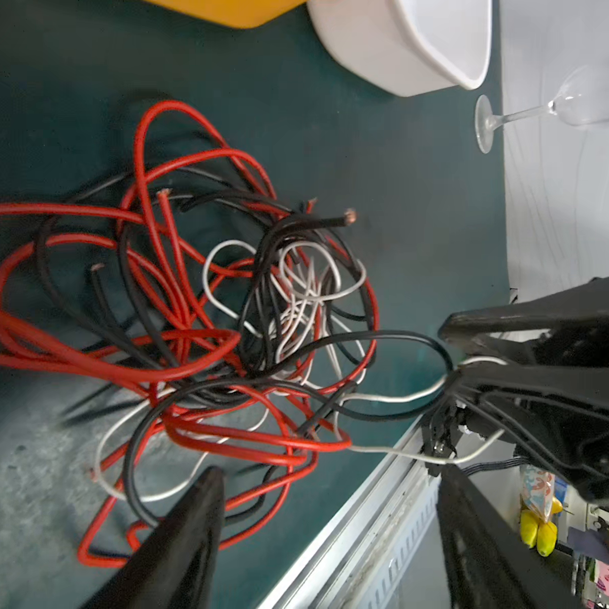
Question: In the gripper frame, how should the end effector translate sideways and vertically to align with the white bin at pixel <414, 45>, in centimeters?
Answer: 4.6 cm right; 11.8 cm up

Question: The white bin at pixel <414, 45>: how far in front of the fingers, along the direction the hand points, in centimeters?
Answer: 16.1 cm

